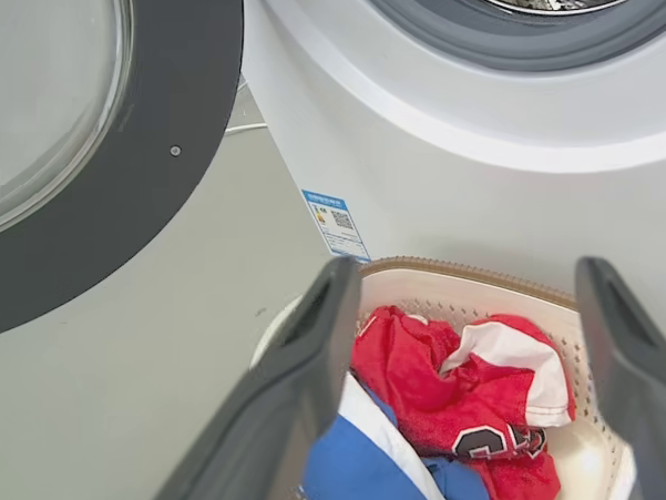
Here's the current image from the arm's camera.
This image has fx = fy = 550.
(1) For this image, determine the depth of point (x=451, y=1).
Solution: About 0.432 m
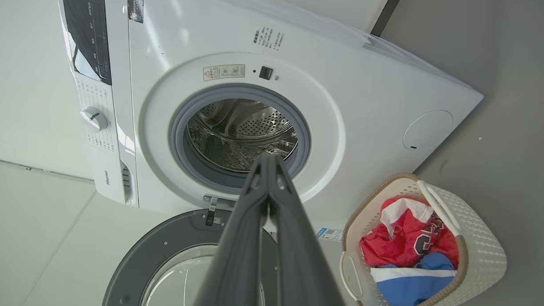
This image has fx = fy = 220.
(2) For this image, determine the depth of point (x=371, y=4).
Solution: About 0.842 m
